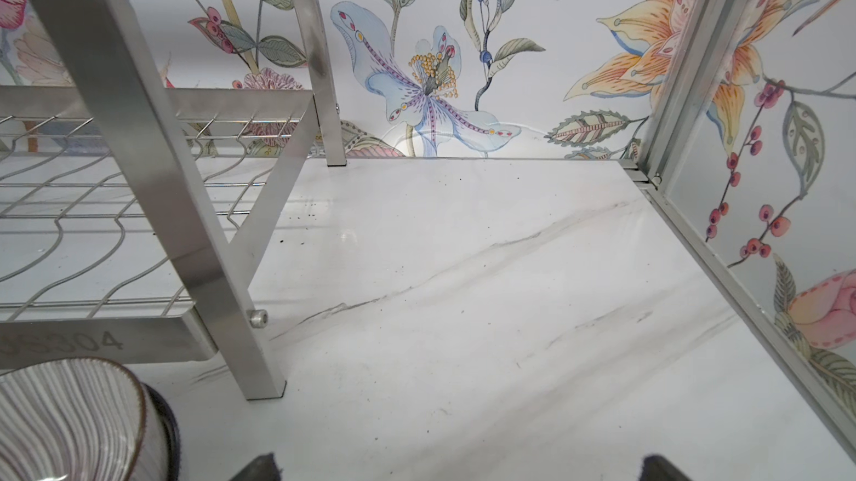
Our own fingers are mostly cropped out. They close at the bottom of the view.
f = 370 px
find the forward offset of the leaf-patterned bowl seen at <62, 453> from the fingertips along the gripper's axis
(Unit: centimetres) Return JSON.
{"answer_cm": 3.5}
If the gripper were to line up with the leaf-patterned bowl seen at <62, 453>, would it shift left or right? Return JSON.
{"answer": "left"}
